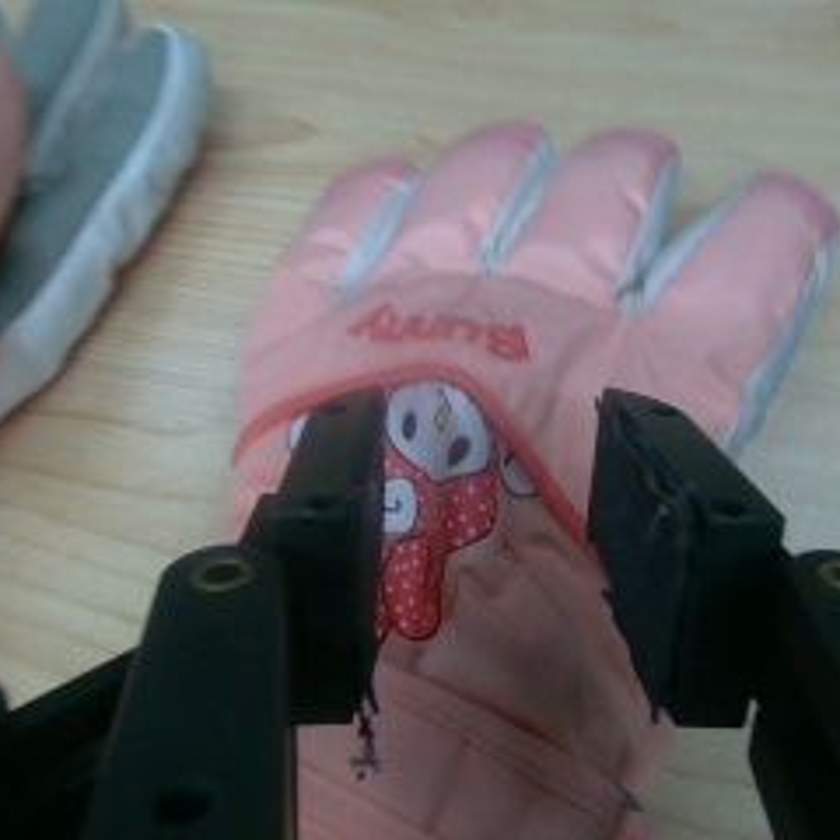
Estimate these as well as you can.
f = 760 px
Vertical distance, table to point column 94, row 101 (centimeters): 2.6
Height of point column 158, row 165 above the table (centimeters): 2.2
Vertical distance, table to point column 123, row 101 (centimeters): 2.8
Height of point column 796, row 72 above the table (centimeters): 0.0
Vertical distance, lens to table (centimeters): 15.7
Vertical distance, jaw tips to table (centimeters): 5.1
